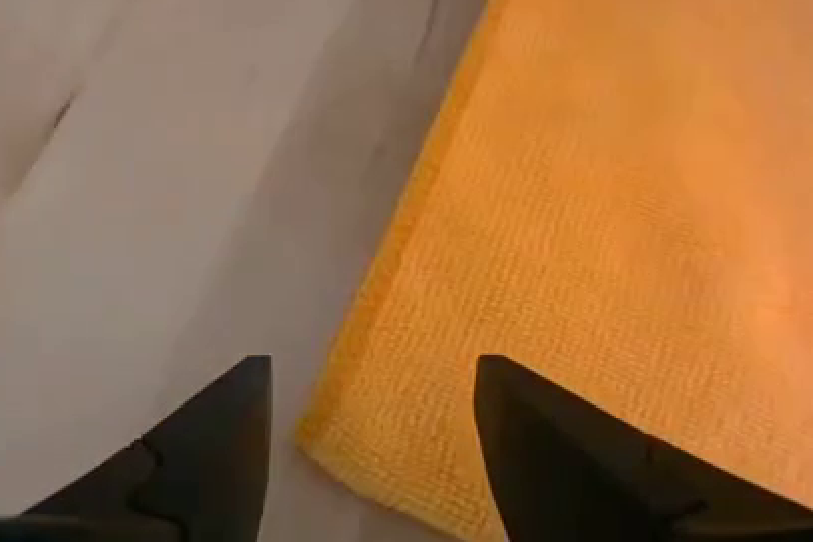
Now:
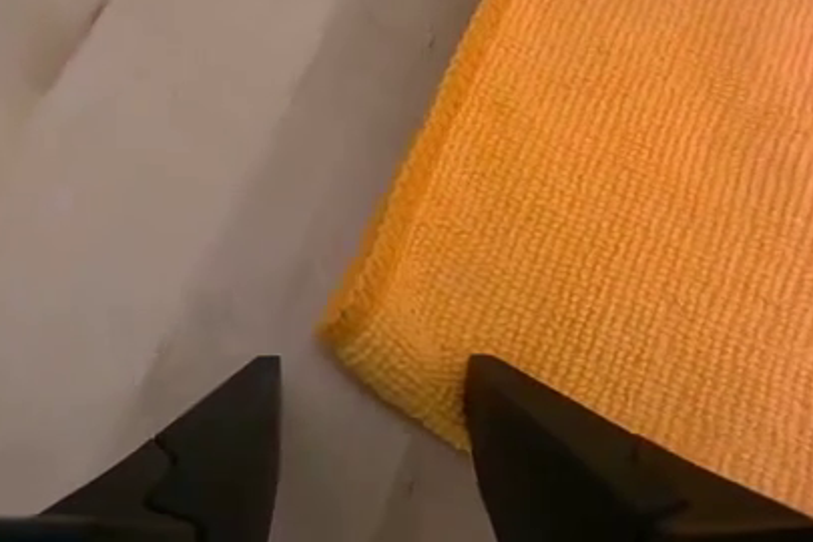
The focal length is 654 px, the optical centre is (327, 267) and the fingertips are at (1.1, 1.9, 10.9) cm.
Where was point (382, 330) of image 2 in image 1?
[351, 427]
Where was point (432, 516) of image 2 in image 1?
out of view
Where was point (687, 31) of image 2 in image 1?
[614, 149]
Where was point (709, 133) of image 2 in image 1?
[634, 243]
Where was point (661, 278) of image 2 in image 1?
[596, 374]
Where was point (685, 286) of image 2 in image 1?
[616, 381]
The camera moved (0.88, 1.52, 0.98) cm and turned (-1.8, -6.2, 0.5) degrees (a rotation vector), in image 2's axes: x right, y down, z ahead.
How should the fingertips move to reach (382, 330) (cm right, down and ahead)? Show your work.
Match in image 1: (351, 427)
Lens distortion: small
Corrected for the turn = (351, 427) rotated by (1.8, 6.2, -0.5) degrees = (423, 406)
Shift in y = 406 - 330 = 76 px
Pixels from centre = 406 - 267 = 139 px
Depth = (focal length · move down - pixels from centre · move ahead) / shift = (654 · 1.52 - 139 · 0.98) / 76 = (994.08 - 136.22) / 76 = 857.86 / 76 = 11.3 cm
Right of the camera = (x - centre x) · depth / focal length = (382 - 327) · 11.3 / 654 = 1.0 cm
Down from the camera = (y - centre y) · depth / focal length = (330 - 267) · 11.3 / 654 = 1.1 cm
From the fingertips = (right, down, depth) - fingertips = (1.0, 1.1, 11.3) - (1.1, 1.9, 10.9) = (-0.1, -0.8, 0.4) cm
Between the fingers? maybe
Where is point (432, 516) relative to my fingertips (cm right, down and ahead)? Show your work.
Match in image 1: out of view, so can't triangulate
Depth by eye ≈ 10.4 cm
Right of the camera = (x - centre x) · depth / focal length = (432 - 327) · 10.4 / 654 = 1.7 cm
Down from the camera = (y - centre y) · depth / focal length = (516 - 267) · 10.4 / 654 = 4.0 cm
From the fingertips = (right, down, depth) - fingertips = (1.7, 4.0, 10.4) - (1.1, 1.9, 10.9) = (0.6, 2.1, -0.5) cm
Between the fingers? no
